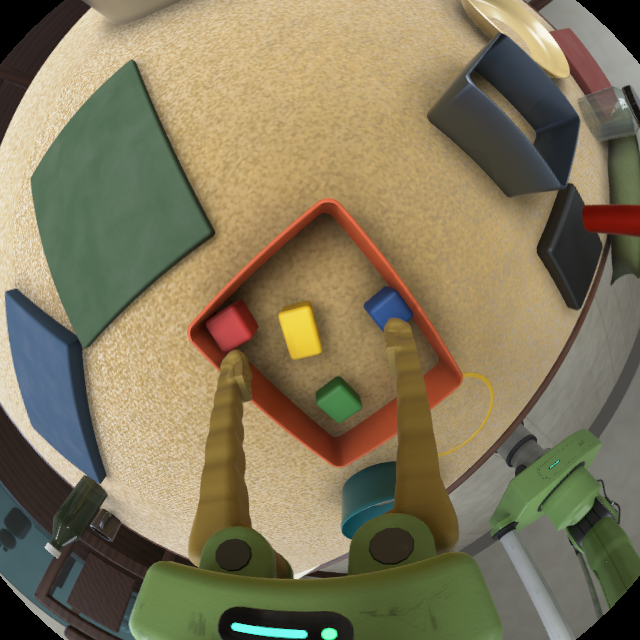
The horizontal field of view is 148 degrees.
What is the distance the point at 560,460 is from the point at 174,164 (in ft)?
3.121

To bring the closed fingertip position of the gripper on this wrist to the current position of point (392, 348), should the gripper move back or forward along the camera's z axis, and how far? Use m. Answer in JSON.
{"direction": "back", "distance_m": 0.042}

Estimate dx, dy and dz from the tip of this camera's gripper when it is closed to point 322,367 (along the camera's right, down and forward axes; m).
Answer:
(0.005, 0.021, 0.043)

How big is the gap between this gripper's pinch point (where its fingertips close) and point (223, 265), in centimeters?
10.2

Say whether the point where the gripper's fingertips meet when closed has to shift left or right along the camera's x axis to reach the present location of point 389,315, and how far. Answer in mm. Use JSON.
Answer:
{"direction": "right", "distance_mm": 55}

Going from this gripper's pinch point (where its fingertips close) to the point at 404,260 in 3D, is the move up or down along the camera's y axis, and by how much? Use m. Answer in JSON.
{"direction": "up", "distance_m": 0.071}

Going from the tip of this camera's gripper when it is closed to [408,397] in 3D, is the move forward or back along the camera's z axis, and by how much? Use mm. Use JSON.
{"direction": "back", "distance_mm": 84}

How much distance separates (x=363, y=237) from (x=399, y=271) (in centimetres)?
6.2

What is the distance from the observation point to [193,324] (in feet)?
0.517

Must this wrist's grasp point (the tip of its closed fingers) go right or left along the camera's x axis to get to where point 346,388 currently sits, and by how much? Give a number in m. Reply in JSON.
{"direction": "right", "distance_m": 0.026}

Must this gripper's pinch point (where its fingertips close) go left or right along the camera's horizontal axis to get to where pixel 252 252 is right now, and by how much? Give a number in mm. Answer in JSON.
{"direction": "left", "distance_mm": 51}

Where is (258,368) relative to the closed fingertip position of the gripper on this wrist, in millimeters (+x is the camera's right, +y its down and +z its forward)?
(-52, 22, 42)

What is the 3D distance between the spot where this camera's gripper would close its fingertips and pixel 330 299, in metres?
0.048

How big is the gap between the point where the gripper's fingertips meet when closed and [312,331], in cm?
1.7

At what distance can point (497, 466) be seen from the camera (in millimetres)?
1439

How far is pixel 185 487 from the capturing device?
0.869ft

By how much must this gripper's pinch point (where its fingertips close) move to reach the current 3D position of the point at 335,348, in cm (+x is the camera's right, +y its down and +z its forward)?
(1.6, 0.3, 3.9)

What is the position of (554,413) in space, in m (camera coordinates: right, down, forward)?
(2.037, 0.812, 1.340)

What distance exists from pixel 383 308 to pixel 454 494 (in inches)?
88.58

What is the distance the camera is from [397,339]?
13.8 centimetres
